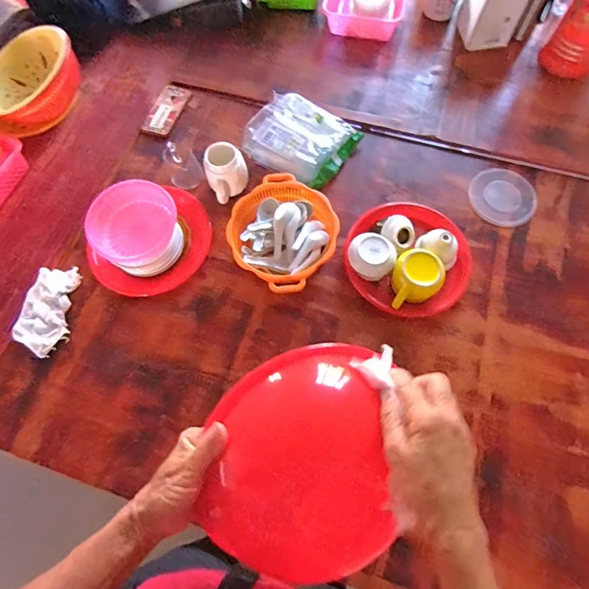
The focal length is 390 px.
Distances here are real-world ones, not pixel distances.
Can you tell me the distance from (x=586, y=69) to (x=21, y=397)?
144.0 centimetres

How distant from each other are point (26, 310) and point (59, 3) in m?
0.832

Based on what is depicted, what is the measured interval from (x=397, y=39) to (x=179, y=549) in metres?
1.250

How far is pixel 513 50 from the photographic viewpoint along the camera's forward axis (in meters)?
0.993

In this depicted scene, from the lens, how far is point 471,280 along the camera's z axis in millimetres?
780

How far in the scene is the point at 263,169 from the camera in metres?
0.903

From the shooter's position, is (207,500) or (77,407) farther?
(77,407)

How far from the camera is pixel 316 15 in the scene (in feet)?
3.468

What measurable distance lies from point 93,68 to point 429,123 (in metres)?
0.941

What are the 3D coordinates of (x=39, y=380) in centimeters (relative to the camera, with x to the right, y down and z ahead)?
(-49.9, 16.7, 78.4)

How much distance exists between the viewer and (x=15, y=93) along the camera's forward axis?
3.218 feet

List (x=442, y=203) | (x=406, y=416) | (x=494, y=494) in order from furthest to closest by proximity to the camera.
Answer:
(x=442, y=203) > (x=494, y=494) > (x=406, y=416)

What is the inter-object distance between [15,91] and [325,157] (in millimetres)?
820

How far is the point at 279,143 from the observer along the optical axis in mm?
854

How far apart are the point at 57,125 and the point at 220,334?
69.3cm

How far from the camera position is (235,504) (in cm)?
38.2

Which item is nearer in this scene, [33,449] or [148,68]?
[33,449]

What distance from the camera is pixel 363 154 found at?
0.895 metres

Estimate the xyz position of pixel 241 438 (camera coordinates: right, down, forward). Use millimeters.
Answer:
(-51, 139, 386)

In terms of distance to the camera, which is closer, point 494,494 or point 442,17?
point 494,494

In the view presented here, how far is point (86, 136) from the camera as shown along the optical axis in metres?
0.966

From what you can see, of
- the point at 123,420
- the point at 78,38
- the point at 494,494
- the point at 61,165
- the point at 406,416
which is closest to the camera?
the point at 406,416

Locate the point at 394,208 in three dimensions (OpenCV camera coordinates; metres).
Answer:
(0.217, -0.188, 0.824)
